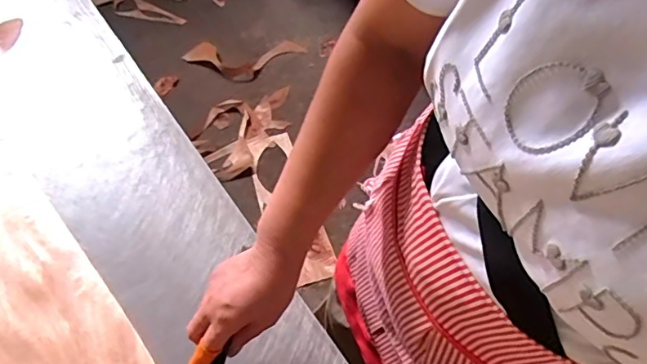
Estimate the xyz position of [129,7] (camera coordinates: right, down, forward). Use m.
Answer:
(-0.773, -0.694, 2.053)

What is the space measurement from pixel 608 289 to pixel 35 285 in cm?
54.2

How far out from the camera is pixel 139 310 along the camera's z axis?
0.54 meters

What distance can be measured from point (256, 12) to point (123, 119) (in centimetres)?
138.9

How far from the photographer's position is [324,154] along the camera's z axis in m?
0.44

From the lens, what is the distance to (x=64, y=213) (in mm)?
611

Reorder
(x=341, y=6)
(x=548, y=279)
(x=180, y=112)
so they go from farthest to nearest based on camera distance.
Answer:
1. (x=341, y=6)
2. (x=180, y=112)
3. (x=548, y=279)

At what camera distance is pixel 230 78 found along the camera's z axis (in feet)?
6.01

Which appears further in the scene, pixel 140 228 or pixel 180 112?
pixel 180 112

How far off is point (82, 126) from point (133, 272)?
0.25 m

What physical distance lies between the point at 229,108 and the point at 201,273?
120.2cm

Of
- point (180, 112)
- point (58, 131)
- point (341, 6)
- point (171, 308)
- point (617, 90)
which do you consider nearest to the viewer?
point (617, 90)

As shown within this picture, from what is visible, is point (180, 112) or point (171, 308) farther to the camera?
point (180, 112)

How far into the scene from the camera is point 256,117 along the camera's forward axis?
5.483 ft

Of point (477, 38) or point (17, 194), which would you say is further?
point (17, 194)

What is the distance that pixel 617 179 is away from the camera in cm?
20.2

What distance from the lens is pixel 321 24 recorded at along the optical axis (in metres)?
2.04

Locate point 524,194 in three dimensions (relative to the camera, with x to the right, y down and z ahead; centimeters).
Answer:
(9.4, 0.6, 24.3)

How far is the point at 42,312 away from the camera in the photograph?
530 mm

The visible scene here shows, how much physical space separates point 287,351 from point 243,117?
1252 millimetres

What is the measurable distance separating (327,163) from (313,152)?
0.053ft

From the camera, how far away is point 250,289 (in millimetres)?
449

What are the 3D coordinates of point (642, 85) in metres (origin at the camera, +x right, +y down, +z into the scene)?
(0.122, -0.037, 0.200)
